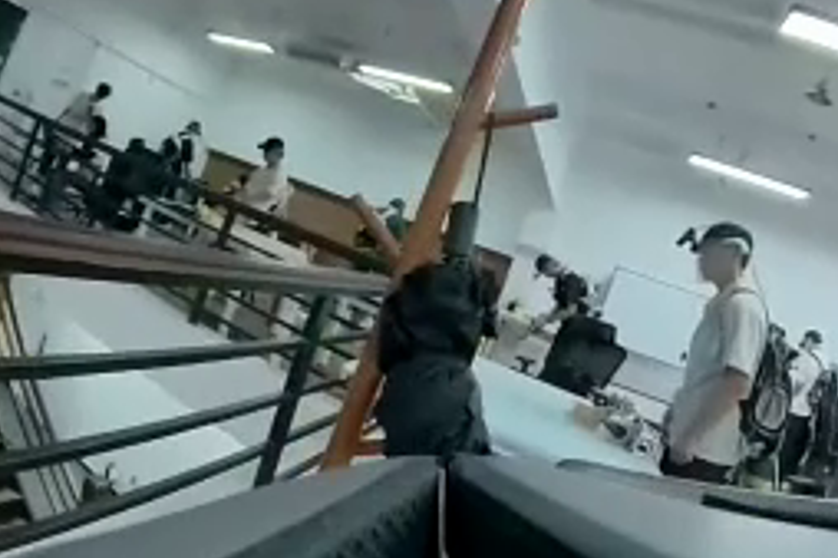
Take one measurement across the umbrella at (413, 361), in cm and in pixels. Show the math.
Real span ≈ 10.1 cm
Edge pixels: (378, 363), (474, 358)
Apparent span = √((474 − 378)² + (363 − 358)²) = 96 px
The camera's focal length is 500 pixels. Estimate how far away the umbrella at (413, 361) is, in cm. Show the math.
Distance = focal length × real span / apparent span = 500 × 10.1 / 96 = 52.6 cm
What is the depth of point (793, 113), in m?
4.344
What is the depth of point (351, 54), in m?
6.158
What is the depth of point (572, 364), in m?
3.503
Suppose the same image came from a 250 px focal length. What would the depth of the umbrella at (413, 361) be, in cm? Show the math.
Distance = focal length × real span / apparent span = 250 × 10.1 / 96 = 26.3 cm
